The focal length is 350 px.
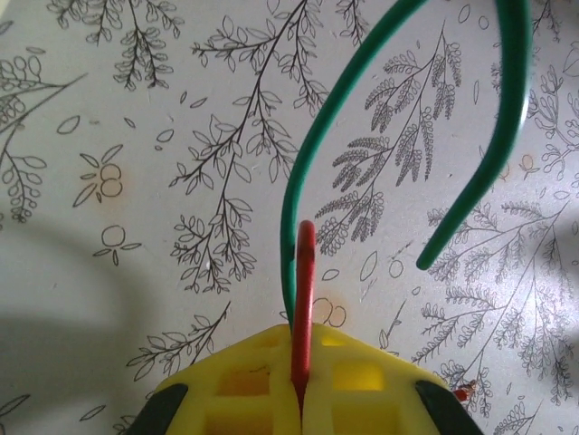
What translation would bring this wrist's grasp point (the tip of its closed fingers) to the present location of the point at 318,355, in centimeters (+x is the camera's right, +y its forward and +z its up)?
(0.4, -1.9, 0.5)

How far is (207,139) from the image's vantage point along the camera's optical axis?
103mm

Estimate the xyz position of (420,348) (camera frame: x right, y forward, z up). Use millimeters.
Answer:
(45, 124, -46)

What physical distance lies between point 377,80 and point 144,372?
0.395 ft

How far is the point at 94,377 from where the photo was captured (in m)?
0.09

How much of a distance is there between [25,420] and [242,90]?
0.10 metres

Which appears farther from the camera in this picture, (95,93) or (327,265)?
(327,265)

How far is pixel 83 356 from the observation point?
0.284 ft

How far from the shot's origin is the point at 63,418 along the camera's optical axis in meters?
0.08

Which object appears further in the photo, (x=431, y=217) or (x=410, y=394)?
(x=431, y=217)

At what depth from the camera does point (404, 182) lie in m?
0.13

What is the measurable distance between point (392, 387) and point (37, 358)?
8.1 centimetres

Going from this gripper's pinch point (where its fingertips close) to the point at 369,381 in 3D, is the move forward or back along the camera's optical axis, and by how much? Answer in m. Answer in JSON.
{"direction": "back", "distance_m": 0.021}

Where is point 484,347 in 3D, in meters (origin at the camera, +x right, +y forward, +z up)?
(0.075, 0.136, -0.050)

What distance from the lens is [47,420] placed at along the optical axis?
0.08 meters

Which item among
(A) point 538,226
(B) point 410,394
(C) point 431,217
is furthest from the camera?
(A) point 538,226

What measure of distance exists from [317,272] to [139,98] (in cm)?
7.3

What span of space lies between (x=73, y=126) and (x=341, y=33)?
9.2 cm

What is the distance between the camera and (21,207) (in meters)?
0.09

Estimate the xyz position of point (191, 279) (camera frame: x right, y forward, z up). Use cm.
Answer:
(-2.8, 9.8, -1.7)

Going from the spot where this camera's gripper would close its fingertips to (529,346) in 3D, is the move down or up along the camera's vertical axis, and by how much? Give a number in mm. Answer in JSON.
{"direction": "down", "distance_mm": 19}

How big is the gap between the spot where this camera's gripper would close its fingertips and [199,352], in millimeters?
28

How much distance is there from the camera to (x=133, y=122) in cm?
9.6

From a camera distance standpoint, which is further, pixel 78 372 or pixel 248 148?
pixel 248 148

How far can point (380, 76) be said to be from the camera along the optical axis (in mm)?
129

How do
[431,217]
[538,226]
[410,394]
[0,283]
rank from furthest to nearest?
[538,226] > [431,217] > [0,283] > [410,394]
